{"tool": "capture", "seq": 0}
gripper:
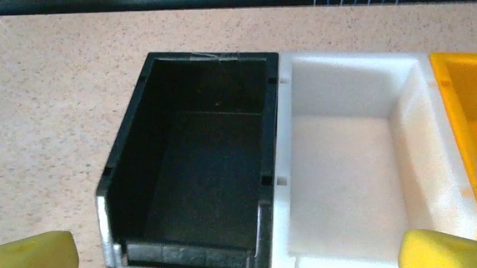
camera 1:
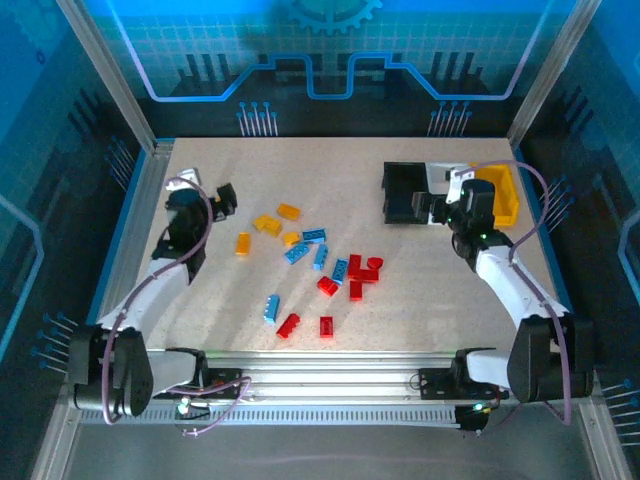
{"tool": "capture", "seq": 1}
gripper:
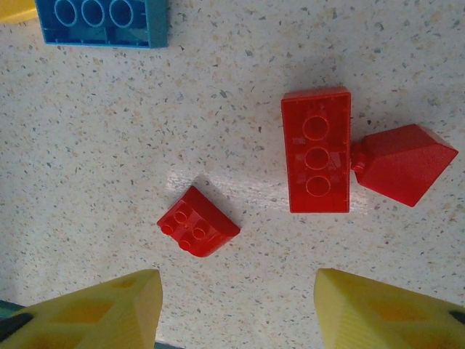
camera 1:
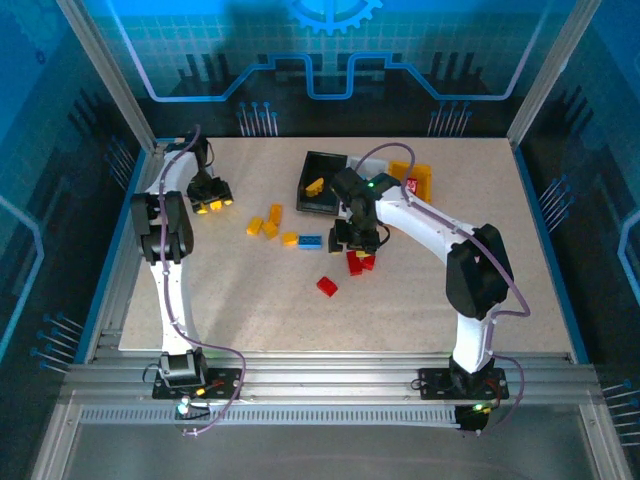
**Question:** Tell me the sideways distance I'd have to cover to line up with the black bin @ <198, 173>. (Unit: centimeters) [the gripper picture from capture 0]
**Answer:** left 3.4 cm

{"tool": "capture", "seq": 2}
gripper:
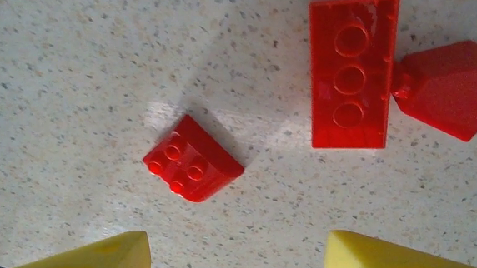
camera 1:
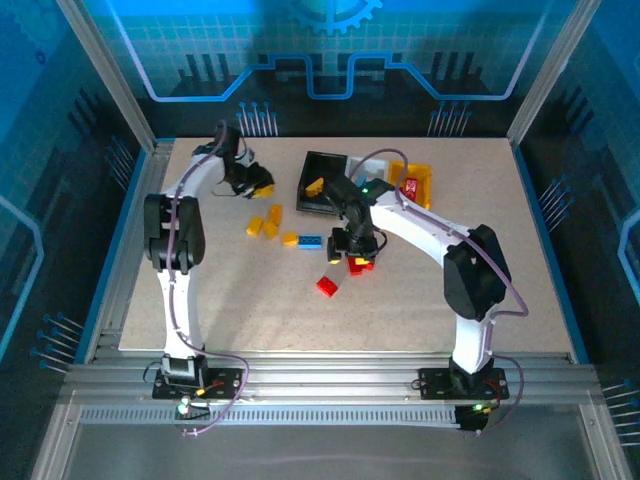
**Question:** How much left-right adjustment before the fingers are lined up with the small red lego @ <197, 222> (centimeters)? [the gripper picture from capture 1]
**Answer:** left 2.5 cm

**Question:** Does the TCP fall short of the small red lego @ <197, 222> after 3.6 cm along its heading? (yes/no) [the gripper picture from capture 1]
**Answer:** yes

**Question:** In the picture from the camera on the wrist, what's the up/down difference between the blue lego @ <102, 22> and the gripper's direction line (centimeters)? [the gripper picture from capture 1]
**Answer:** up 7.9 cm

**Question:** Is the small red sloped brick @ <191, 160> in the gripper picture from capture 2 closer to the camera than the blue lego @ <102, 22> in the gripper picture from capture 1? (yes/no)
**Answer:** no

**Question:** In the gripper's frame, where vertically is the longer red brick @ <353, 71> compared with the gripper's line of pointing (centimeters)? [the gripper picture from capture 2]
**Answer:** up 3.3 cm

